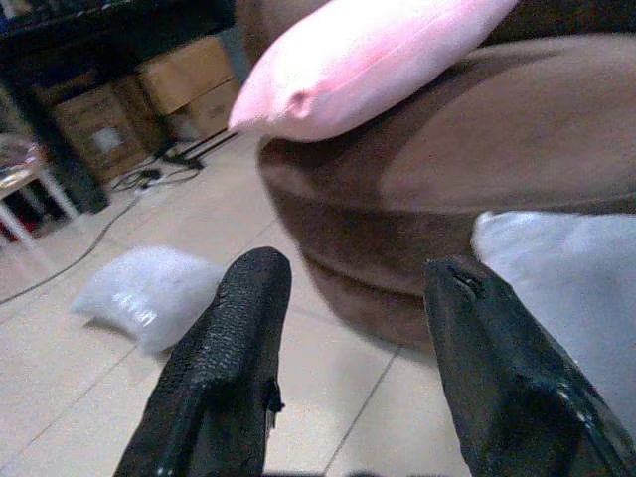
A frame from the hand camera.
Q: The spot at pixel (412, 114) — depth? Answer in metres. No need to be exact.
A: About 0.51 meters
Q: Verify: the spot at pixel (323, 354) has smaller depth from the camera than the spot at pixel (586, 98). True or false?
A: False
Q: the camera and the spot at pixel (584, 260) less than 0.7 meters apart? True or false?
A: True
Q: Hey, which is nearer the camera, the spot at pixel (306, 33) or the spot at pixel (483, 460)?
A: The spot at pixel (483, 460)
